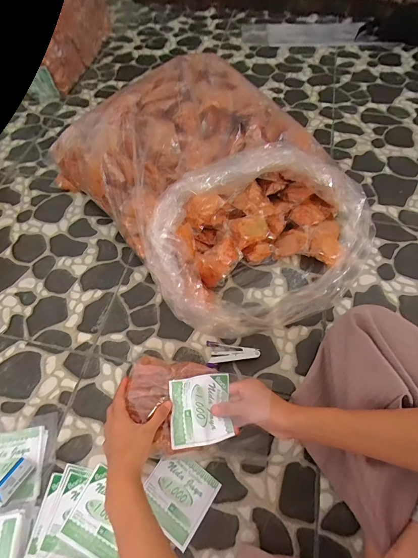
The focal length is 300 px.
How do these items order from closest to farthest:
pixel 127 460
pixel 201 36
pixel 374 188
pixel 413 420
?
1. pixel 413 420
2. pixel 127 460
3. pixel 374 188
4. pixel 201 36

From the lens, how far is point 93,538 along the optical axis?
40.7 cm

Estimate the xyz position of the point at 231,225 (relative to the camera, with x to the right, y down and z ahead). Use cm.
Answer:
(4.4, -10.3, 57.8)

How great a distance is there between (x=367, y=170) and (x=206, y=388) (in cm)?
61.7

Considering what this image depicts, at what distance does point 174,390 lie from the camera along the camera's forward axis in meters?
0.446

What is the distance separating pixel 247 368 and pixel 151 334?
182mm

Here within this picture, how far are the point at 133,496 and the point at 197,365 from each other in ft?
0.612

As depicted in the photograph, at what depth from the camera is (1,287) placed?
0.591 meters

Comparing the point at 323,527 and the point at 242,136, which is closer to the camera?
the point at 323,527

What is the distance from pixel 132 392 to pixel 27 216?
475mm

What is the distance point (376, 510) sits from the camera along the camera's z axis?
361mm

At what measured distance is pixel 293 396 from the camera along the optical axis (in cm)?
46.3

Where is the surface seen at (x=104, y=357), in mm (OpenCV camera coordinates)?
(-184, 137, 527)

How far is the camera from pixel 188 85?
1.914 feet

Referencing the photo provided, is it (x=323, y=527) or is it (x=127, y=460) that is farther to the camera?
(x=323, y=527)

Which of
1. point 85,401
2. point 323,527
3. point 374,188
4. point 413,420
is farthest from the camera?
point 374,188

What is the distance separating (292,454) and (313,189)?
1.449ft

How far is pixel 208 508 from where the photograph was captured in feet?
1.379

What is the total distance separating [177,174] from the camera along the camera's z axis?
0.569 meters

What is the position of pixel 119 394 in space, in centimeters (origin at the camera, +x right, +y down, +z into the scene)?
(-13.4, 17.3, 44.9)

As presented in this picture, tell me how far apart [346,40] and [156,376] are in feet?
3.369

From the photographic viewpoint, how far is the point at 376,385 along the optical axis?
37.5 centimetres

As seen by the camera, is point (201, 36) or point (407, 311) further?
point (201, 36)
